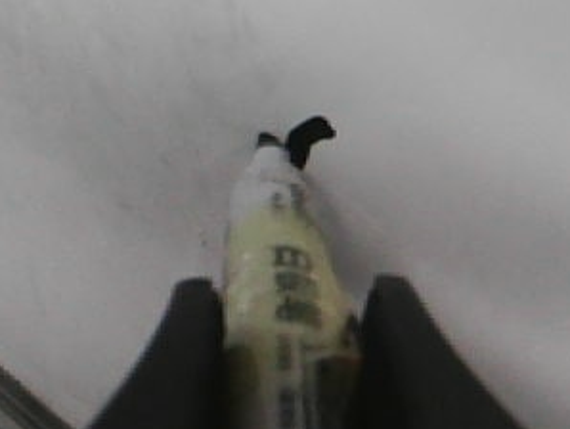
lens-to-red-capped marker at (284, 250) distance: Not in the image.
further back: the pale yellow marker at (285, 280) or pixel (90, 94): Pixel (90, 94).
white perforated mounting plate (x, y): No white perforated mounting plate visible.
pixel (534, 351) depth estimate: 0.174 m.
